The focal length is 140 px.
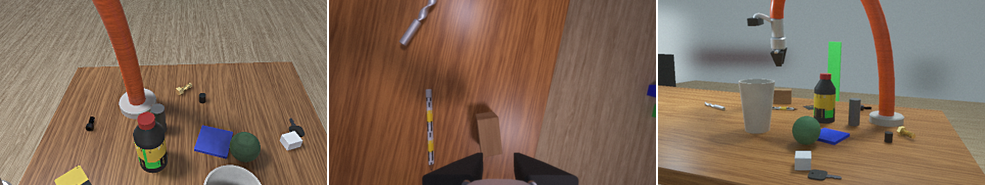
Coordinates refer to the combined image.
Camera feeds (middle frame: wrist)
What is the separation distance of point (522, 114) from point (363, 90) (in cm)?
27.2

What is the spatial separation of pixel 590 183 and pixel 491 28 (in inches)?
58.03

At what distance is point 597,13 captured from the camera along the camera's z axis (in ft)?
3.491

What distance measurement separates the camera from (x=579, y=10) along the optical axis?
103.6cm

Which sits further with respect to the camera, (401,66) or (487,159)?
(487,159)

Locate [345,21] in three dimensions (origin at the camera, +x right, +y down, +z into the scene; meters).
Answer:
(-0.225, -0.109, 0.210)

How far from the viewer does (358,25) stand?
0.213m

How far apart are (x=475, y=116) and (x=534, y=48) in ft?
0.556

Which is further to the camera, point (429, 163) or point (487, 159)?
point (487, 159)

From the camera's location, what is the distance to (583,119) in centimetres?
108.8

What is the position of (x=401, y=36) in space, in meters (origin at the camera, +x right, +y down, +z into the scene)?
(-0.149, -0.091, 0.224)

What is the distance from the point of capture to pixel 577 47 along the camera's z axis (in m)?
1.049

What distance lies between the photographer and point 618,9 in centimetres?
109.5

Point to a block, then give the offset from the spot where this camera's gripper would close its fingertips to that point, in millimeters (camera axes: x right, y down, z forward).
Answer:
(489, 134), offset (-10, -1, 80)

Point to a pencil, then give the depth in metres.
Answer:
(429, 127), 0.230 metres

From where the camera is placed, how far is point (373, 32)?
21.7cm

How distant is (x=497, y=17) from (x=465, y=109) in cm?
17.6

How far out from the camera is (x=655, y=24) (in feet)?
3.819

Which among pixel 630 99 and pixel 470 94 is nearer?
pixel 470 94
